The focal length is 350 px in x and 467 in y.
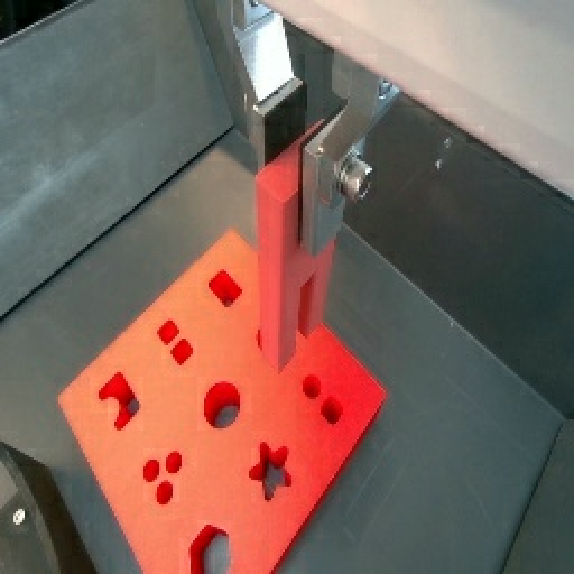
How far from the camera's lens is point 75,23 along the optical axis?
46.6 cm

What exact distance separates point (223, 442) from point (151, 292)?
0.199 m

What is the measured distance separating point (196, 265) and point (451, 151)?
288mm

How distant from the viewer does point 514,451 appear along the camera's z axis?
1.162 ft

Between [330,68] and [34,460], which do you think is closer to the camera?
[34,460]

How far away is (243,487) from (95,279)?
297 mm

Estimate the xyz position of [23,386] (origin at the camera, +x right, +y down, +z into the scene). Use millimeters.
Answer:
(-295, 86, 398)

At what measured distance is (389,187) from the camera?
1.373 feet

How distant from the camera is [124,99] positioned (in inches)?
19.49

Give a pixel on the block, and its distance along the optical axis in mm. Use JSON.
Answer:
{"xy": [225, 404], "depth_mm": 369}

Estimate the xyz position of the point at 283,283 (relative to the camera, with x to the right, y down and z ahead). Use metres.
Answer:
(0.001, -0.001, 0.154)

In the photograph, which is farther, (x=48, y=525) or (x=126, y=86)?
(x=126, y=86)

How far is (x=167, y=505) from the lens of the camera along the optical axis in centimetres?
29.7

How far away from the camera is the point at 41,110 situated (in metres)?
0.447

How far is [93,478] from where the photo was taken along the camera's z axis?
13.93 inches

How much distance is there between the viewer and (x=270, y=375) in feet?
1.126

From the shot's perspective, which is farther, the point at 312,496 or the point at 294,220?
the point at 312,496

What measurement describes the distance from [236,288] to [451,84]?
0.341 metres
